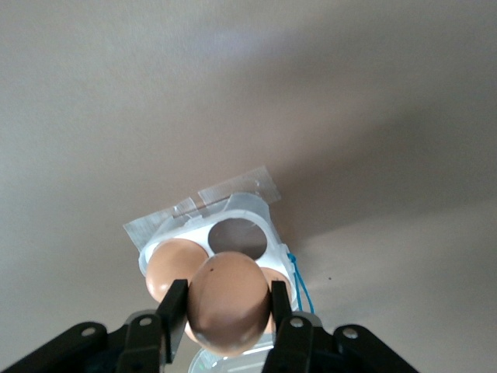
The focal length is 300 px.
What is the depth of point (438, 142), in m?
0.203
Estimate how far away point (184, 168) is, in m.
0.227
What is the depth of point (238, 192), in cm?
23.1
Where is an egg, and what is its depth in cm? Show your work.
Location: (228, 291)
Edges: (228, 252), (228, 355)
Apparent size = 355 − 252 = 103 px
Actual size ≈ 4.7 cm
Distance = focal length × actual size / apparent size = 300 × 4.7 / 103 = 13.7 cm
